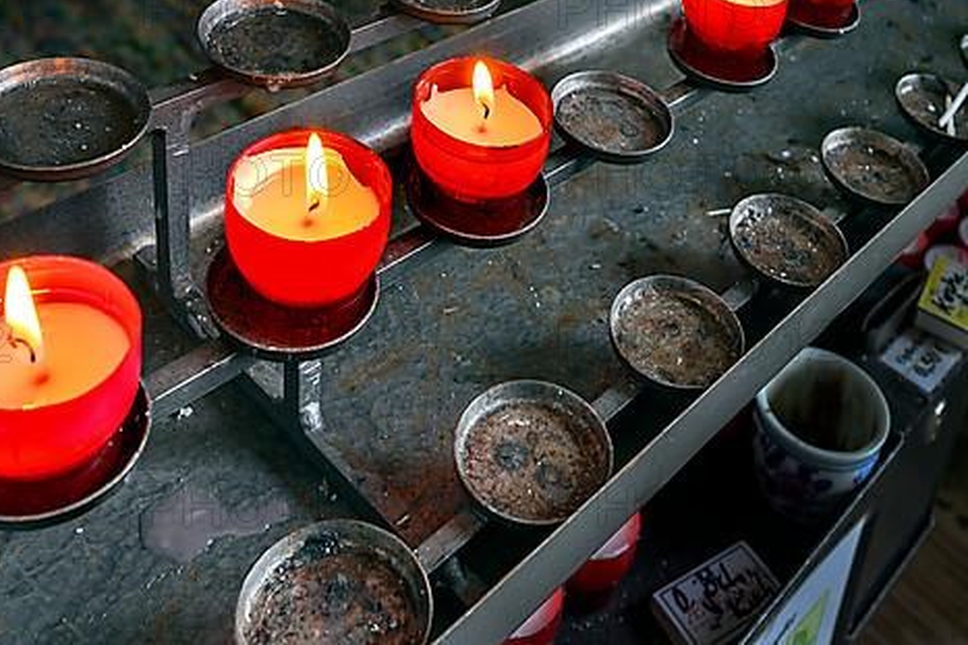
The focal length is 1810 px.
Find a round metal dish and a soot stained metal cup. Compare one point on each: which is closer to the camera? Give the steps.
Round metal dish: at (42, 490), depth: about 53.5 cm
Soot stained metal cup: at (531, 453), depth: about 64.4 cm
Depths: 53.5 < 64.4
Closer: round metal dish
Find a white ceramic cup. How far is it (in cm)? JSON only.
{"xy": [817, 434], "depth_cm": 87.5}
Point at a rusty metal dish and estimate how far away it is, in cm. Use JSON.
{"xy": [54, 119], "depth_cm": 61.8}
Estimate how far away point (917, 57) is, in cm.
97.4
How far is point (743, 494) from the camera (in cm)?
81.9
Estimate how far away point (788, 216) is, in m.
0.774
